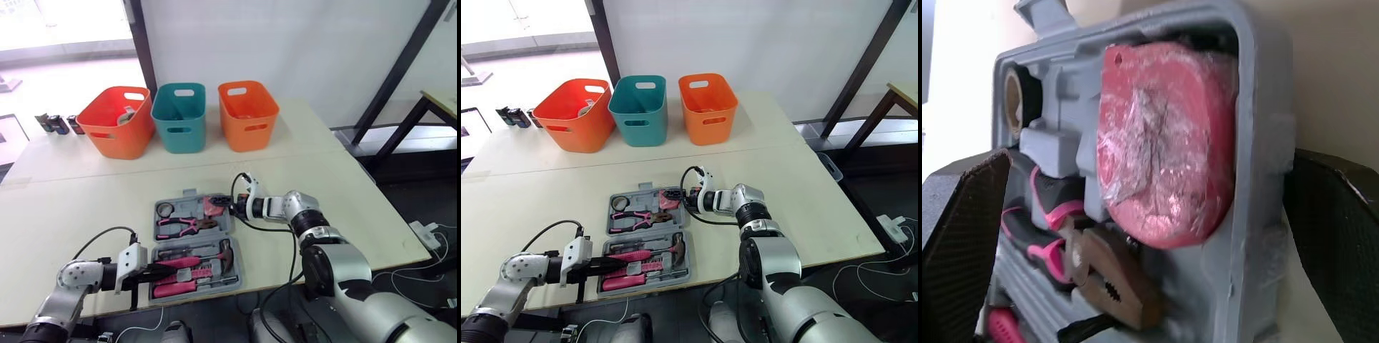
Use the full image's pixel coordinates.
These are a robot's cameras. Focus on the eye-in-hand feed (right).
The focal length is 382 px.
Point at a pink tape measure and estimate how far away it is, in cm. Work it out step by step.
Position in the image: (1165, 149)
Edges: (1162, 248), (1169, 42)
Span in the image = sqrt((1169 - 1162)**2 + (248 - 42)**2) = 206 px
Real span ~ 4.9 cm
Depth = focal length * real span / span in the image = 382 * 4.9 / 206 = 9.1 cm
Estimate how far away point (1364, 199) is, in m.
0.066
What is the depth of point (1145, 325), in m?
0.114
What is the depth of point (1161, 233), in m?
0.090
